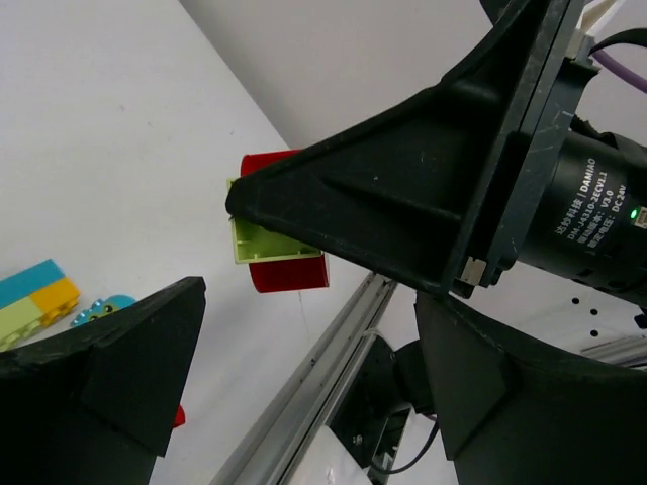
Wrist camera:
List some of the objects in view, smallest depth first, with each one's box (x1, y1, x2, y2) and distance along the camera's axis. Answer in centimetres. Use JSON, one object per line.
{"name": "light green toy block", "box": [232, 218, 322, 264], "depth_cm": 14.8}
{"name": "red toy block", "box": [241, 151, 330, 293], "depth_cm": 16.8}
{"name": "light green toy block", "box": [0, 297, 43, 352], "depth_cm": 28.9}
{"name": "blue toy block", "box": [0, 259, 65, 309], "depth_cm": 30.1}
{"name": "orange toy block", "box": [30, 278, 80, 327], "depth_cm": 31.3}

